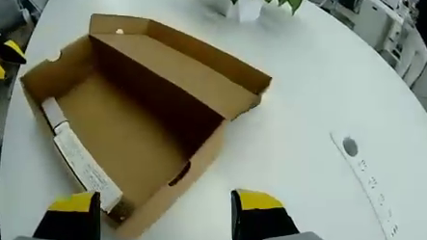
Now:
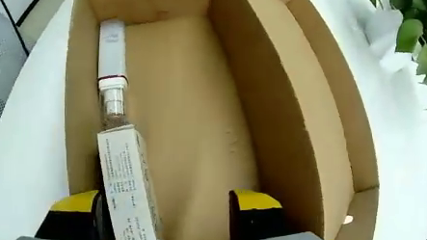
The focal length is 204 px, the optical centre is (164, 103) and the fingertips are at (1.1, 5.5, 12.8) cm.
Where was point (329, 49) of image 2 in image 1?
[187, 42]
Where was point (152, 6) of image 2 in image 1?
[65, 79]
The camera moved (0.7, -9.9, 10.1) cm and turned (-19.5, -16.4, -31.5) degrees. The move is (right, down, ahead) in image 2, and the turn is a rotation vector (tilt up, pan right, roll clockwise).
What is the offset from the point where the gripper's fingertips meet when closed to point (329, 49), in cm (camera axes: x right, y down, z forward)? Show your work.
Same point in image 1: (187, 42)
Lens distortion: too large to triangulate
Depth by eye ≈ 19.5 cm
Right of the camera ≈ 21.5 cm
Down from the camera ≈ -7.1 cm
From the fingertips = (right, down, depth) − fingertips = (21.5, -7.1, 19.5) − (1.1, 5.5, 12.8) = (20.4, -12.6, 6.7) cm
If I closed now, would that point be between the fingertips? no
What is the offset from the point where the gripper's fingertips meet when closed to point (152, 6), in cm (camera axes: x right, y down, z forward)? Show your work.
Same point in image 1: (65, 79)
Lens distortion: noticeable, but triangulation still works here
With the camera's turn undone = (65, 79) rotated by (19.5, 16.4, 31.5) degrees = (166, -27)
Disparity in y = -27 − 6 = -33 px
Pixels from centre = -27 − 103 = -130 px
Depth = (focal length × move down − pixels from centre × move ahead) ÷ disparity = (204 × (-9.9) − (-130) × 10.1) ÷ (-33) = (-2019.6 − (-1313)) ÷ (-33) = -706.6 ÷ (-33) = 21.4 cm
Right of the camera ≈ -1.4 cm
Down from the camera ≈ -11.1 cm
From the fingertips = (right, down, depth) − fingertips = (-1.4, -11.1, 21.4) − (1.1, 5.5, 12.8) = (-2.5, -16.6, 8.6) cm
If I closed now, would that point be between the fingertips? no
